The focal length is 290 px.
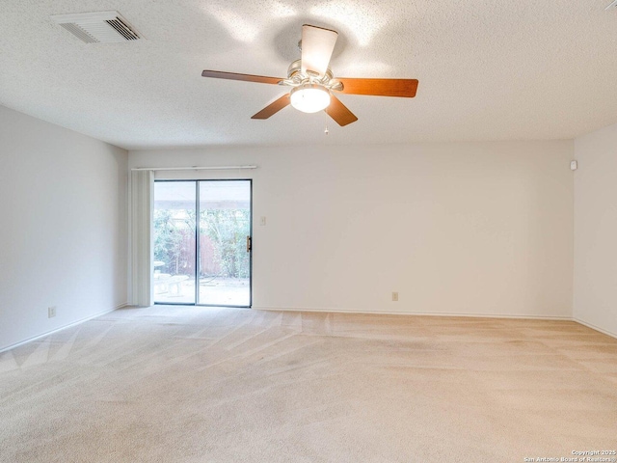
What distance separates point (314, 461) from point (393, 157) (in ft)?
12.1

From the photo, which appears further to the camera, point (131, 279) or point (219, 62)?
point (131, 279)

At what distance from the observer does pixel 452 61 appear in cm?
203

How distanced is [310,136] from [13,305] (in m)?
3.82

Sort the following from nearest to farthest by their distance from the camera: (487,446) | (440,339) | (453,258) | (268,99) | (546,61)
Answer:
(487,446), (546,61), (268,99), (440,339), (453,258)

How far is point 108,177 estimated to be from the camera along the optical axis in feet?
13.8

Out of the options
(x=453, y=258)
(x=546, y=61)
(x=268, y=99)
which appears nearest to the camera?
(x=546, y=61)

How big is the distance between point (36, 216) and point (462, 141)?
536 centimetres

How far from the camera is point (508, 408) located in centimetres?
202

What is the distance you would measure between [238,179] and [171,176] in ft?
3.59

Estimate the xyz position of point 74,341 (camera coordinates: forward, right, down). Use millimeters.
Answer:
(3127, -2549, 1203)

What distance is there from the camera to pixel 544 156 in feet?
12.9

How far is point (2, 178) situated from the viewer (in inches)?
113

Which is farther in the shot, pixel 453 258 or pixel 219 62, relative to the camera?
pixel 453 258

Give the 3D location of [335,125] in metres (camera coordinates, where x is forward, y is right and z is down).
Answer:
(3.41, 0.32, -1.26)

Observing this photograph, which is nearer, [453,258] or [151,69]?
[151,69]

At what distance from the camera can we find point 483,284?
4039 mm

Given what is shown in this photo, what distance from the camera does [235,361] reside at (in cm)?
270

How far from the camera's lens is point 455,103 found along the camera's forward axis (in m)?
2.74

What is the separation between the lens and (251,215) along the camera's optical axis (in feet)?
14.5

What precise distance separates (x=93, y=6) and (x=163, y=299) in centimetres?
410

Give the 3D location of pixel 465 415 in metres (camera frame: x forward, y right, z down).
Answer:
(1.94, 1.06, 1.25)

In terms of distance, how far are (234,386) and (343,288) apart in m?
2.29
